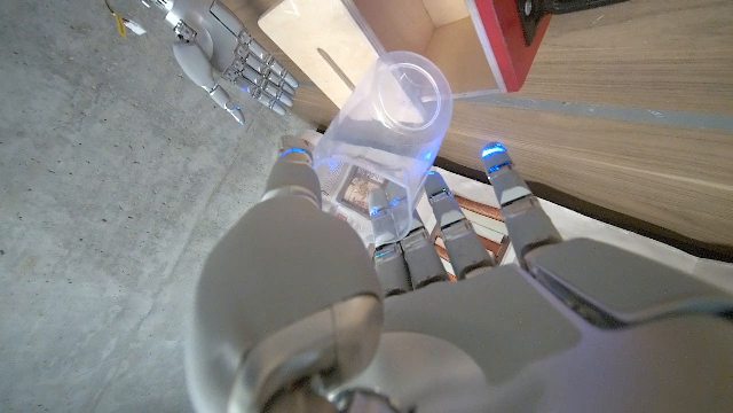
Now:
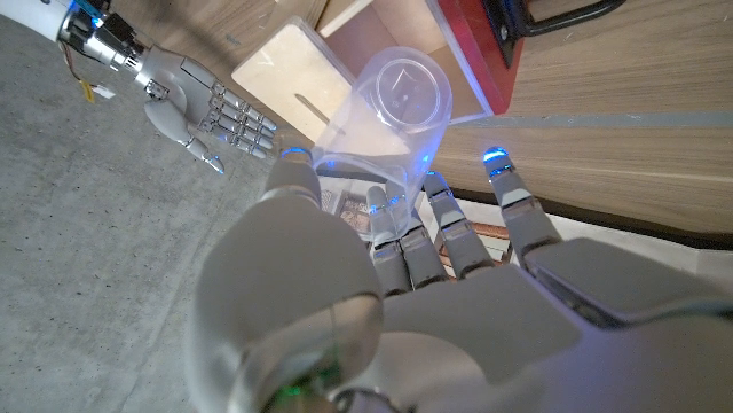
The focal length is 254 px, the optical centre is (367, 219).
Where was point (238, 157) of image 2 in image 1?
[257, 110]
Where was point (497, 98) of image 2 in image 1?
[512, 75]
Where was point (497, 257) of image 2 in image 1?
[497, 240]
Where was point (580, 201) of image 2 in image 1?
[589, 195]
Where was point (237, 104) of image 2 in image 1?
[261, 57]
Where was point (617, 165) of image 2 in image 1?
[631, 162]
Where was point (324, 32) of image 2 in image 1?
out of view
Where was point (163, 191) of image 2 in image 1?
[183, 133]
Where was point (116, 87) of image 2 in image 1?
[143, 22]
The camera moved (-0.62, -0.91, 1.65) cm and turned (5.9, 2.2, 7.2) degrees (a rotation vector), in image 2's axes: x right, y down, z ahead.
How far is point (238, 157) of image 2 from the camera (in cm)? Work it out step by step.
Match in image 1: (257, 110)
Lens distortion: small, but non-square pixels can throw off triangulation
Estimated depth ≈ 91.0 cm
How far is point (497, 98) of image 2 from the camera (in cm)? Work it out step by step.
Match in image 1: (512, 75)
Lens distortion: small, but non-square pixels can throw off triangulation
Estimated depth ≈ 17.4 cm
